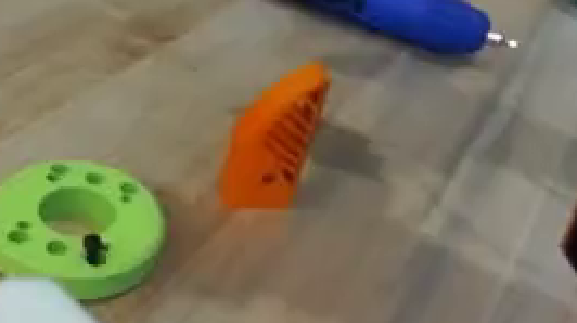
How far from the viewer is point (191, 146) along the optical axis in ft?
1.59

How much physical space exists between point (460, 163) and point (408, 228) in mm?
94

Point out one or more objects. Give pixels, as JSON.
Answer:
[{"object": "disc", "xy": [74, 228]}]

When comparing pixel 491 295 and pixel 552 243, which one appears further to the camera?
pixel 552 243

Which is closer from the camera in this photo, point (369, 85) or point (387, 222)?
point (387, 222)

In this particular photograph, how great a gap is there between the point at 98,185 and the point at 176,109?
114 mm

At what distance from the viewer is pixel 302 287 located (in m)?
0.41

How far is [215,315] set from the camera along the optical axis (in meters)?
0.38

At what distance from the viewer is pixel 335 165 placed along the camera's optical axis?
50.5 centimetres

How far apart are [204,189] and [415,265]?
0.12 metres

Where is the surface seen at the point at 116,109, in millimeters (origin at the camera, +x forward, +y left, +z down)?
(497, 110, -33)

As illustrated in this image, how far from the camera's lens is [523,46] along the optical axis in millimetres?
732

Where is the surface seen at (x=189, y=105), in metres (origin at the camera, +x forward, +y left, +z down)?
(0.523, 0.066, -0.038)

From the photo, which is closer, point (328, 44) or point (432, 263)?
point (432, 263)

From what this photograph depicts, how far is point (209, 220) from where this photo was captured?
43.2cm

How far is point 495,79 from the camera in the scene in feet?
2.18

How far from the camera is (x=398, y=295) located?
16.54 inches

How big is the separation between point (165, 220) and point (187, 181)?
38mm
